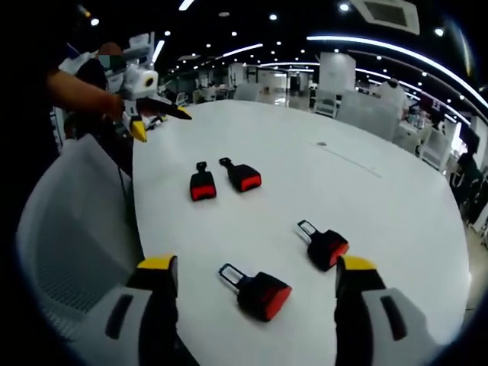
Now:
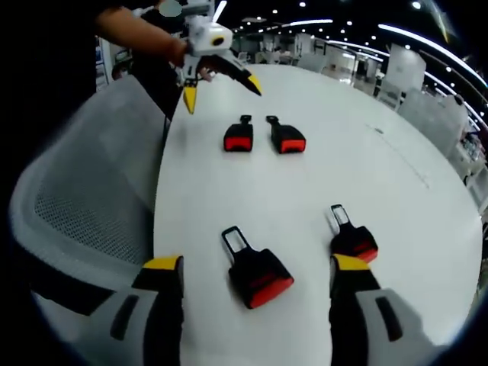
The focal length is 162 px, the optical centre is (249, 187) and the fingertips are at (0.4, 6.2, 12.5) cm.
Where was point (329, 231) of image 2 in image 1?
[302, 243]
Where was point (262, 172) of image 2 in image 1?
[231, 212]
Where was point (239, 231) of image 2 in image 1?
[231, 266]
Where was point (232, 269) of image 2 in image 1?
[239, 296]
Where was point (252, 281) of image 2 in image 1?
[262, 297]
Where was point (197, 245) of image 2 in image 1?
[202, 287]
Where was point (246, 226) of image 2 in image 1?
[235, 260]
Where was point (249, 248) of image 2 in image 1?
[245, 276]
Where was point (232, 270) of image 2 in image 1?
[239, 296]
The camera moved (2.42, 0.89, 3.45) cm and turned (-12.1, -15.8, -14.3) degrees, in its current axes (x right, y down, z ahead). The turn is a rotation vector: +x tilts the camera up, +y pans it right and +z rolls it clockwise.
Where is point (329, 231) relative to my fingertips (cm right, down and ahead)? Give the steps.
Match in image 1: (302, 243)
Lens distortion: too large to triangulate
Depth ~ 17.8 cm
Right of the camera ~ 9.9 cm
Down from the camera ~ 5.4 cm
From the fingertips = (right, down, depth) - fingertips = (9.9, 5.4, 17.8) - (0.4, 6.2, 12.5) = (9.5, -0.8, 5.3) cm
Between the fingers? no
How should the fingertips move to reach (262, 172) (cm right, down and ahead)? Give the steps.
Match in image 1: (231, 212)
Lens distortion: small
With the camera's turn undone = (231, 212) rotated by (12.1, 15.8, 14.3) degrees = (274, 178)
Disparity in x = 274 - 262 = 12 px
Pixels from centre = 274 - 249 = 25 px
Depth = (focal length * move right - pixels from centre * move ahead) / disparity = (162 * 2.42 - 25 * 3.45) / 12 = (392.04 - 86.25) / 12 = 305.79 / 12 = 25.5 cm
Right of the camera = (x - centre x) * depth / focal length = (262 - 249) * 25.5 / 162 = 2.0 cm
Down from the camera = (y - centre y) * depth / focal length = (172 - 187) * 25.5 / 162 = -2.4 cm
From the fingertips = (right, down, depth) - fingertips = (2.0, -2.4, 25.5) - (0.4, 6.2, 12.5) = (1.6, -8.6, 13.0) cm
Between the fingers? no
